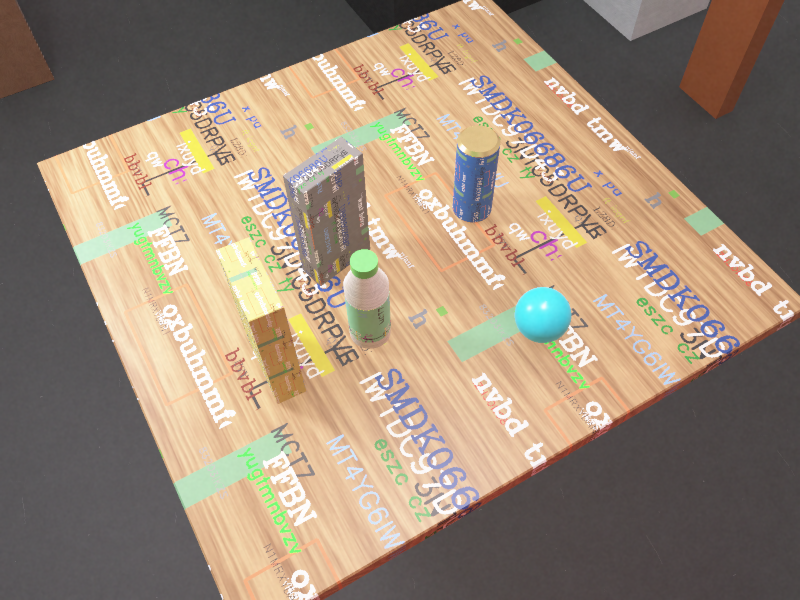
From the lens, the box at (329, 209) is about 87.5 centimeters away.
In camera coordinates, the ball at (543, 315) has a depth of 87.2 centimeters.
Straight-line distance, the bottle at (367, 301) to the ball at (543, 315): 20.5 centimeters.
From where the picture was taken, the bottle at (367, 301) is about 83.5 centimeters away.
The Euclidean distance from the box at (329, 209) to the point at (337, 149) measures 6.9 centimeters.
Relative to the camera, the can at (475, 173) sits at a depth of 93.9 centimeters.
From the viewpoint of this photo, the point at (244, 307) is 73.6 centimeters away.
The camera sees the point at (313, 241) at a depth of 89.3 centimeters.
